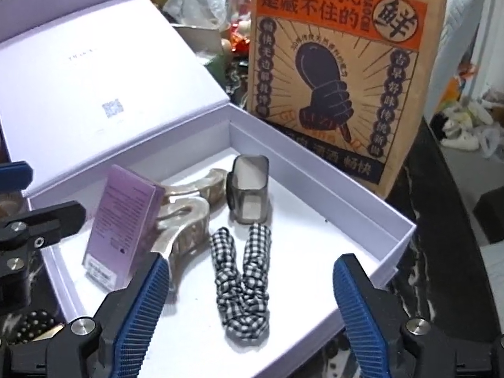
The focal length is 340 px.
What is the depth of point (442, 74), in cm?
47.8
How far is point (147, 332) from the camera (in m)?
0.091
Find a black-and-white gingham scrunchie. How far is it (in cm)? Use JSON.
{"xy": [241, 296], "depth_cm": 21.6}
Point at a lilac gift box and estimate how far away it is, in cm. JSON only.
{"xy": [97, 85], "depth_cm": 30.9}
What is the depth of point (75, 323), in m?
0.076
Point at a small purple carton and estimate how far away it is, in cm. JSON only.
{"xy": [121, 234], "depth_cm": 23.2}
